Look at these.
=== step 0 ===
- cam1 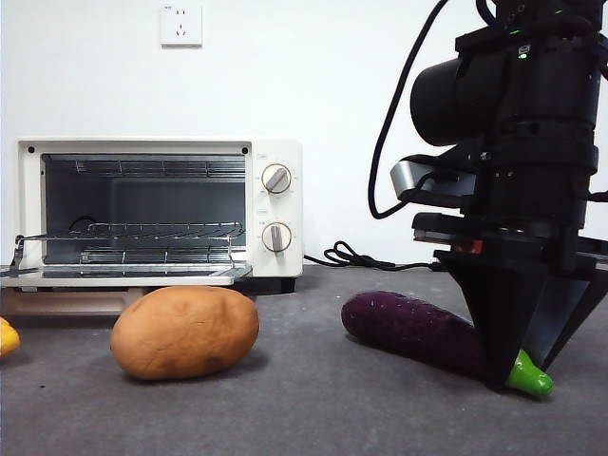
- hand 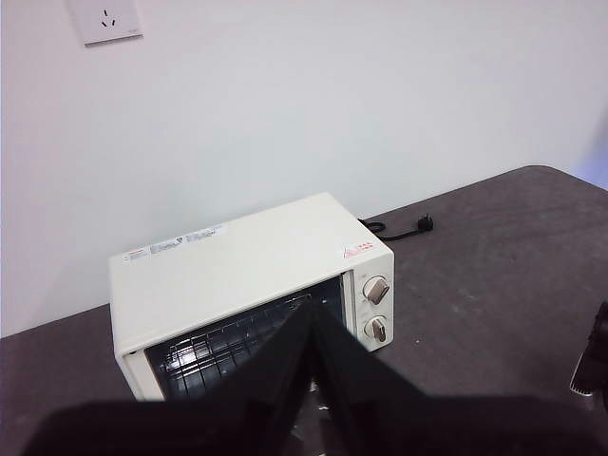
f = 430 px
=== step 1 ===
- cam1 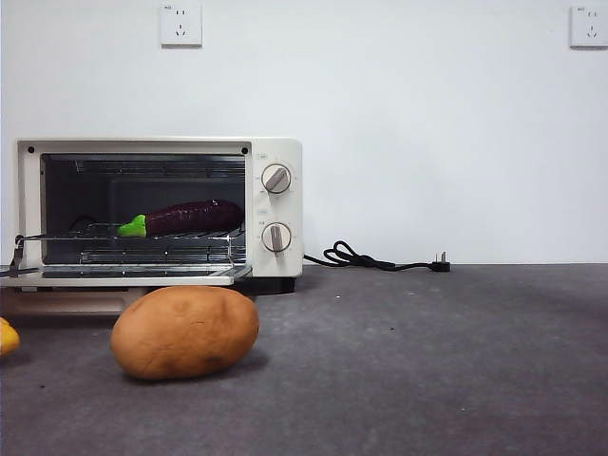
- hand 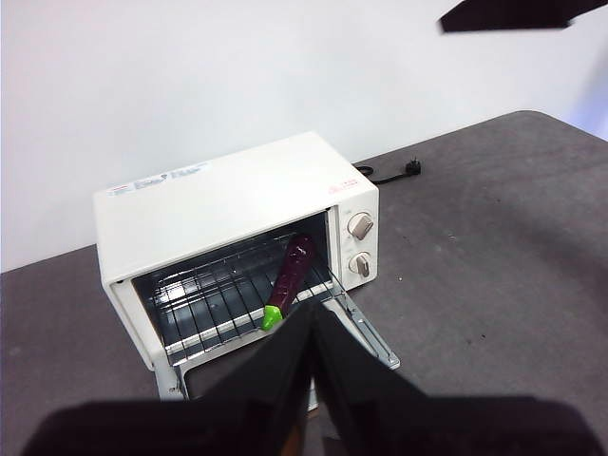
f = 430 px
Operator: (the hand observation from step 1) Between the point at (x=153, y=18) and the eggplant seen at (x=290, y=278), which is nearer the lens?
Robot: the eggplant seen at (x=290, y=278)
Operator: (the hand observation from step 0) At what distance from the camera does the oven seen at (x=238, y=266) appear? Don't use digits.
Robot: twenty-three inches
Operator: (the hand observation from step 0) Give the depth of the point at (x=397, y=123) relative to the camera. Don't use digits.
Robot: thirty-seven inches
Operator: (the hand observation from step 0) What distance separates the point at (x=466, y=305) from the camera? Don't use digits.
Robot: thirty inches
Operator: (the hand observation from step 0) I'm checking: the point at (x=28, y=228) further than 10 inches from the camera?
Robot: yes
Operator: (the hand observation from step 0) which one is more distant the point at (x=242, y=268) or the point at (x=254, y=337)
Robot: the point at (x=254, y=337)
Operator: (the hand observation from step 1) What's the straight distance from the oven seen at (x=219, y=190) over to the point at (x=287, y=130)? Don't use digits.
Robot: fourteen inches
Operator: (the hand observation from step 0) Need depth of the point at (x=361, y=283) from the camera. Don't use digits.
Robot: twenty-three inches
